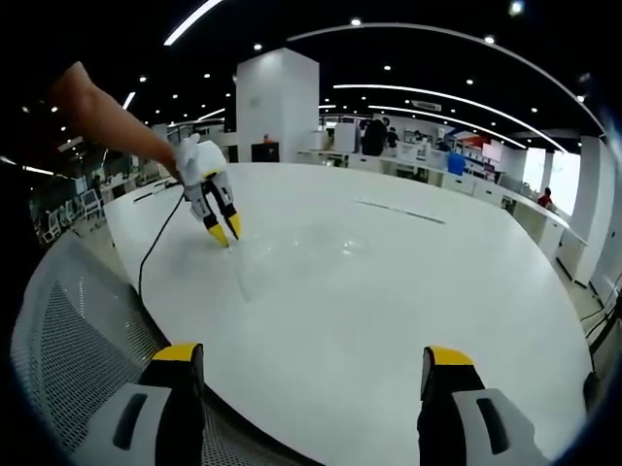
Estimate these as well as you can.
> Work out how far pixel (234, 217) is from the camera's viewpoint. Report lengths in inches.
About 14.1 in from the camera.
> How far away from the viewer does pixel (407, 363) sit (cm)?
17.2 cm.
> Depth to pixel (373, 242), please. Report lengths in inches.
I'd estimate 15.2 in.
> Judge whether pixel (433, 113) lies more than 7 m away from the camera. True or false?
False
